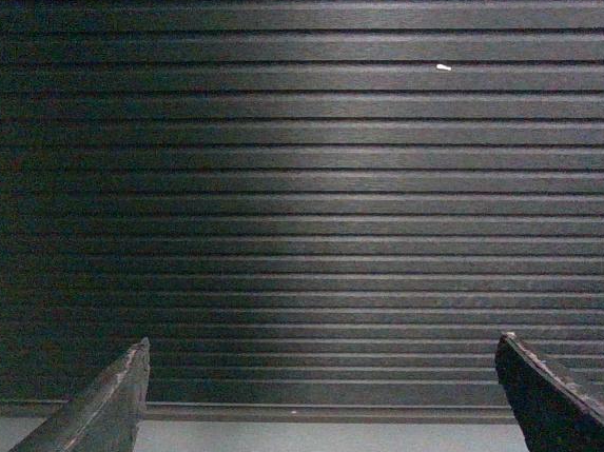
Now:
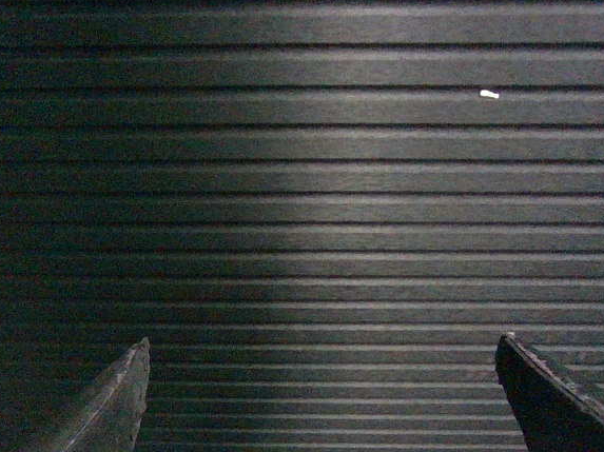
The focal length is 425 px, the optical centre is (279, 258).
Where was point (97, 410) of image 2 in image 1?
on the gripper
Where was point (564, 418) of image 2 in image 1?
on the gripper
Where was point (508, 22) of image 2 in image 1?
[440, 11]
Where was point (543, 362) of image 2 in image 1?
on the gripper
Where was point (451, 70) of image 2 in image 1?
[400, 47]
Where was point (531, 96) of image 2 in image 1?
[461, 67]
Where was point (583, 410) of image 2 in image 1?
on the gripper
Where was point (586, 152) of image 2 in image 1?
[505, 109]
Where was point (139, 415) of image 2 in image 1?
on the gripper
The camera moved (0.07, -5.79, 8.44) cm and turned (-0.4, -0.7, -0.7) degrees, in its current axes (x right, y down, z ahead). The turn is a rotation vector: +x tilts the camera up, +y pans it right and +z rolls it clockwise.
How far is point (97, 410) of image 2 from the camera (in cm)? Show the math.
Same point in image 1: it moves with the camera, so can't triangulate
Estimated depth ≈ 7.6 cm
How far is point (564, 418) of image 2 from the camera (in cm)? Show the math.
Same point in image 1: it moves with the camera, so can't triangulate
Estimated depth ≈ 7.5 cm
